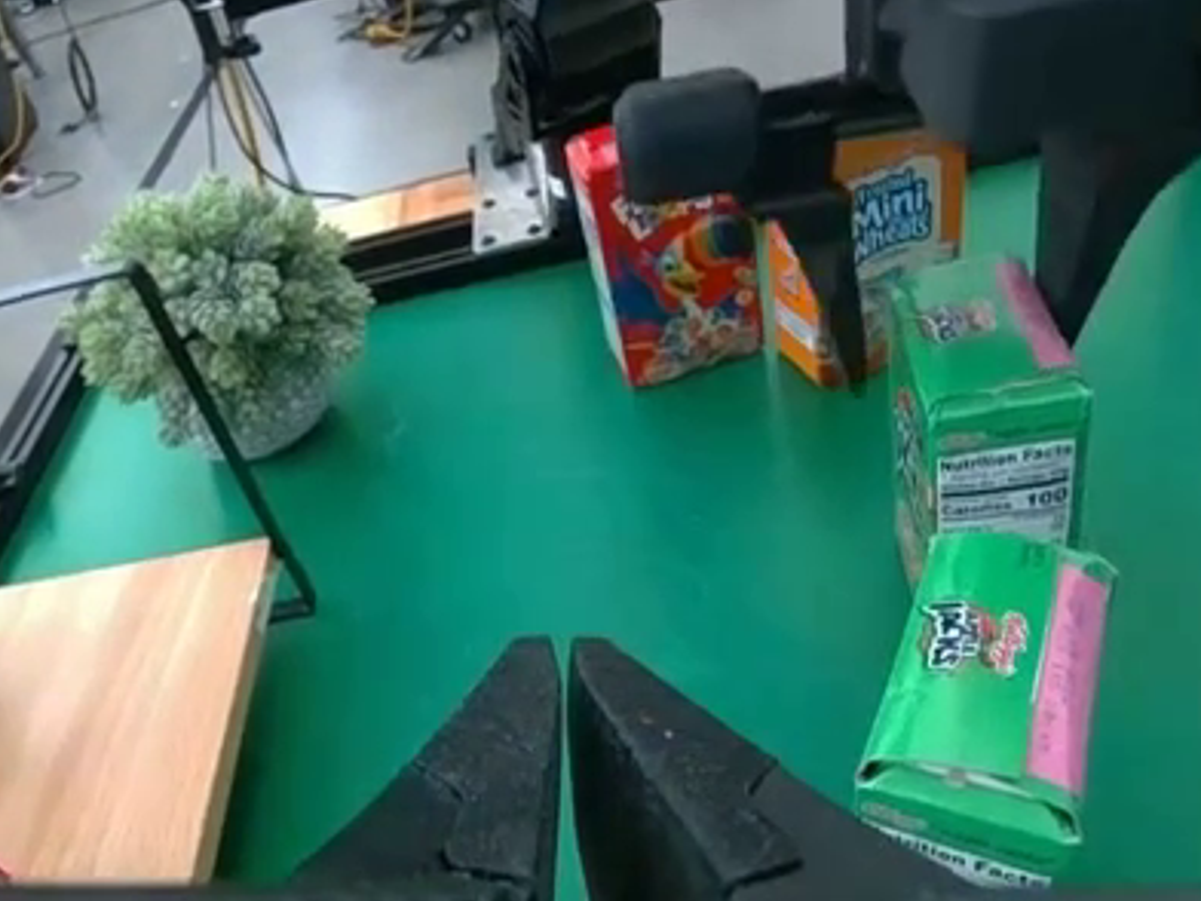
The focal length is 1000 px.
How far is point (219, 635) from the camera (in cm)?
38.9
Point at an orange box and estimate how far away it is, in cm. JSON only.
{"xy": [877, 237], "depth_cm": 42.4}
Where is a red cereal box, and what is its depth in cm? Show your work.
Pixel: (675, 252)
Edges: (596, 263), (748, 227)
Size in pixels = sqrt((748 - 596)**2 + (263 - 227)**2) = 156 px
Actual size ~ 7.2 cm
Depth = focal length * actual size / size in pixels = 1000 * 7.2 / 156 = 46.2 cm
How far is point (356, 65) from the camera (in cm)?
363.0
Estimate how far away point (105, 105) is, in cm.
413.5
